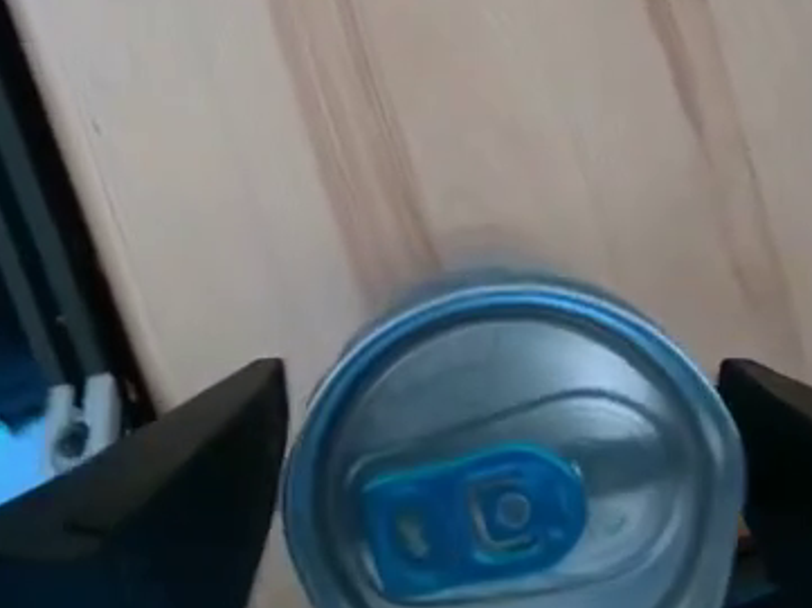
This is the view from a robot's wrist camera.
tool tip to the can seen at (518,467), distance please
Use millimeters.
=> About 31 mm
